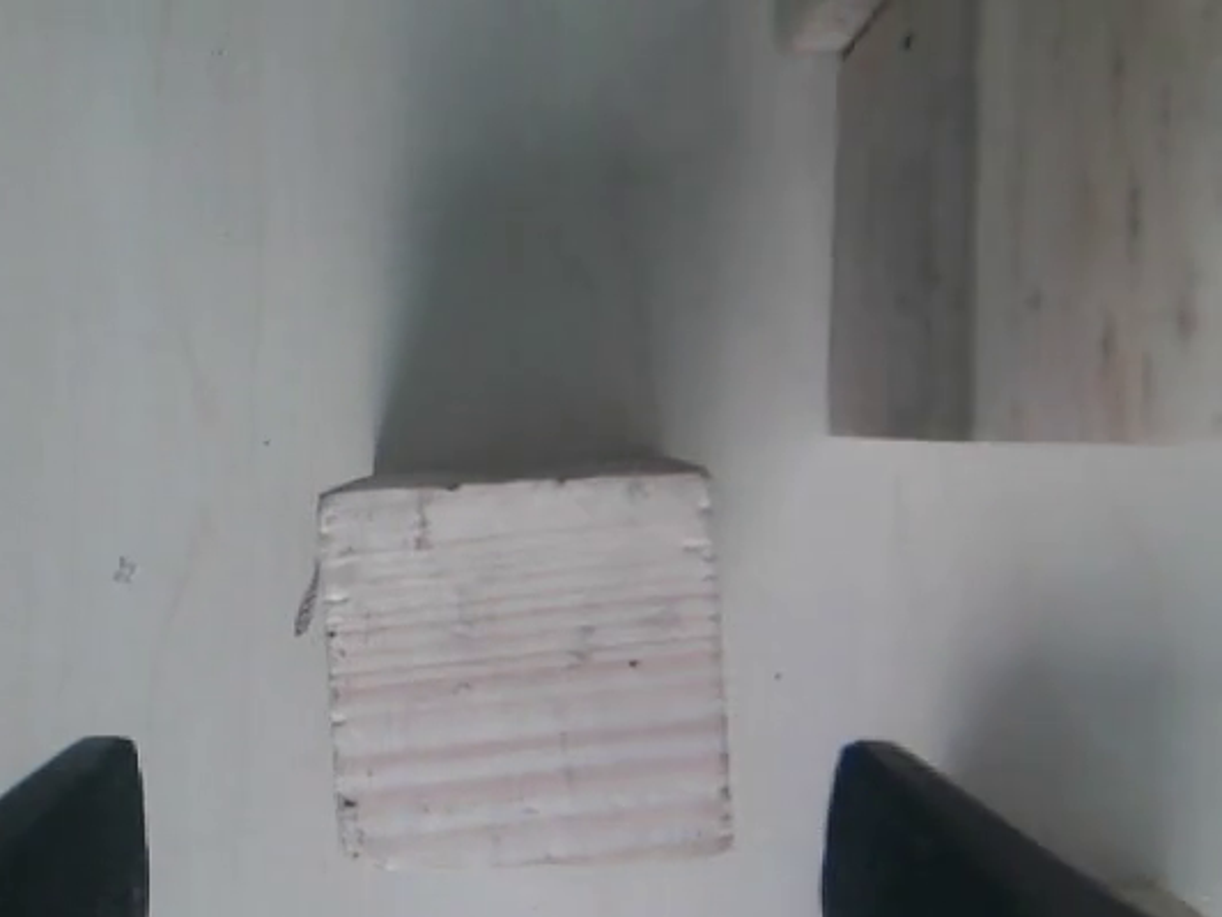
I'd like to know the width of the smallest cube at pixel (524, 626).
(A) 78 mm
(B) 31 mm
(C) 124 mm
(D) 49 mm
D
